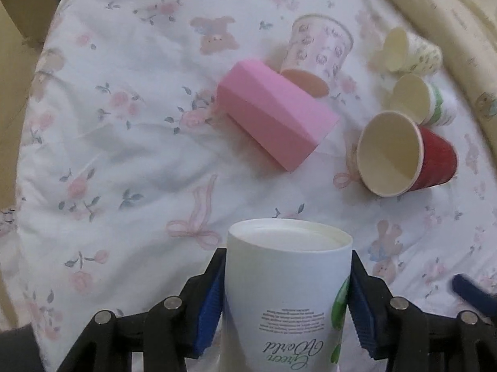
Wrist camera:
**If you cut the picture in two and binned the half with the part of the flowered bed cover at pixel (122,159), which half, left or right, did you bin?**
left

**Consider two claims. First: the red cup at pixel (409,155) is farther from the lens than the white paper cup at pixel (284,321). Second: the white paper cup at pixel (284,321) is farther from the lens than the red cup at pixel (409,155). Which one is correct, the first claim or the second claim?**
the first claim

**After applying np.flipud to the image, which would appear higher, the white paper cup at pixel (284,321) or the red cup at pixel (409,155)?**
the white paper cup

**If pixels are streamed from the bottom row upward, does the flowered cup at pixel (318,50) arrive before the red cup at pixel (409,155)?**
no

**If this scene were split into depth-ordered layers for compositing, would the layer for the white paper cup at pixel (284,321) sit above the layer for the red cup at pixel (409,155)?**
yes

